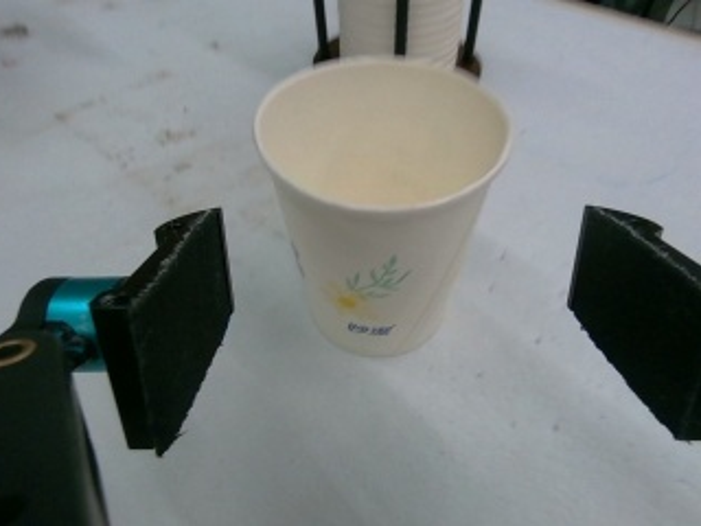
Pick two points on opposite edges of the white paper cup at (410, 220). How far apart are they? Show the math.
Actual size: about 8.8 cm
Edges: (359, 60), (441, 317)
Size in the image = sqrt((441 - 359)^2 + (317 - 60)^2) = 270 px
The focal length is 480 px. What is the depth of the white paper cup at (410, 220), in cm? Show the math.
Depth = focal length * actual size / size in the image = 480 * 8.8 / 270 = 15.6 cm
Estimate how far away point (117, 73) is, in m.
0.315
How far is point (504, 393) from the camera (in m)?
0.162
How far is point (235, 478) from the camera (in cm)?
14.3
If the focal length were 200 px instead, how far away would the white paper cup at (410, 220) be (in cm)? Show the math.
Depth = focal length * actual size / size in the image = 200 * 8.8 / 270 = 6.5 cm
